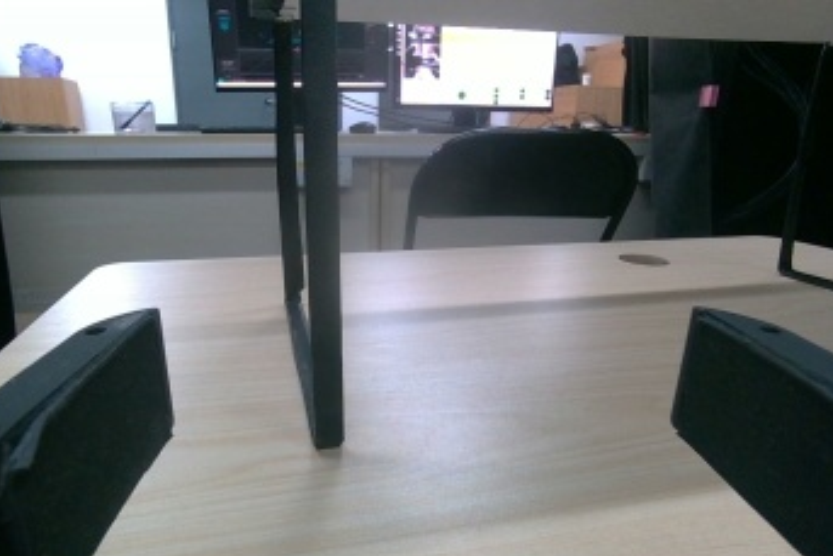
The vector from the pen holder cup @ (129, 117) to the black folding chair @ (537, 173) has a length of 119.6 centimetres.
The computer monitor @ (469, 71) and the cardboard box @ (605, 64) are 306.9 centimetres apart.
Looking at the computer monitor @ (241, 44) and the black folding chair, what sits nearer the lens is the black folding chair.
